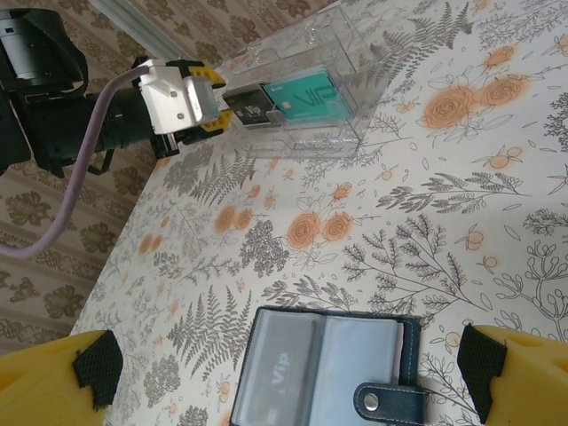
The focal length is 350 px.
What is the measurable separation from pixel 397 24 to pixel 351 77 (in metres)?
0.081

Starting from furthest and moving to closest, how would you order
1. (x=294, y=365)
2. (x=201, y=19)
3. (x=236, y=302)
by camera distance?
(x=201, y=19)
(x=236, y=302)
(x=294, y=365)

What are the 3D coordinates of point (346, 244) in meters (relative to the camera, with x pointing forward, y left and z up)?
(0.305, -0.053, -0.028)

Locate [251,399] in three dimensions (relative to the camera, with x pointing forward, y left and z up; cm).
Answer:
(28.2, 2.9, -15.3)

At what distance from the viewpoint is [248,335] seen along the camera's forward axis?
33.3 cm

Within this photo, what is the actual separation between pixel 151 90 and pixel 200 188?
10.11 inches

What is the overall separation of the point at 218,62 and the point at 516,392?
2.850 feet

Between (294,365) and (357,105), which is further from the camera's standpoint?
(357,105)

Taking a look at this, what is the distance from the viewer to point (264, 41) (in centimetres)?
66.6

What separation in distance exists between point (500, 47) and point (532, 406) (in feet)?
1.034

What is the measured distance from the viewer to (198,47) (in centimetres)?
80.9

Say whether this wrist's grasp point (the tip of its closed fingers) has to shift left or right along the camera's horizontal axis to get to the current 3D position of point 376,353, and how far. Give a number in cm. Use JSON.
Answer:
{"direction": "right", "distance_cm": 5.9}

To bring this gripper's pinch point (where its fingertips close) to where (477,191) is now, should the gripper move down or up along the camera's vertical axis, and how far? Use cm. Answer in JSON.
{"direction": "up", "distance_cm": 5.1}

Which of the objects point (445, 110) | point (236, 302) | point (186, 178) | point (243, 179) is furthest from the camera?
point (186, 178)

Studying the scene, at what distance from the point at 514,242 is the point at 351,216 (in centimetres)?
13.1

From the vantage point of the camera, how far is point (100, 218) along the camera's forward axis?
73.8 cm

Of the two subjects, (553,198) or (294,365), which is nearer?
(553,198)

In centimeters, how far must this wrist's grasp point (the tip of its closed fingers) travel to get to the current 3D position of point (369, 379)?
16.2

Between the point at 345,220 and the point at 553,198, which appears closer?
the point at 553,198

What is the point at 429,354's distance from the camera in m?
0.219

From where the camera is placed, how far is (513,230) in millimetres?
220

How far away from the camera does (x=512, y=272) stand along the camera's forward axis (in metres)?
0.210

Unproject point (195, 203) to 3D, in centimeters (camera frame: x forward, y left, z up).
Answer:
(53.8, 14.1, 1.4)

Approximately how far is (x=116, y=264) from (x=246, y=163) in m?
0.346

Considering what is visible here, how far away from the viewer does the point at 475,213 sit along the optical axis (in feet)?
0.792

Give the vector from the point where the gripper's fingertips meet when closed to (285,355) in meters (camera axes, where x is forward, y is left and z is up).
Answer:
(0.186, 0.002, -0.080)

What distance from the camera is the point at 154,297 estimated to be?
48.8 cm
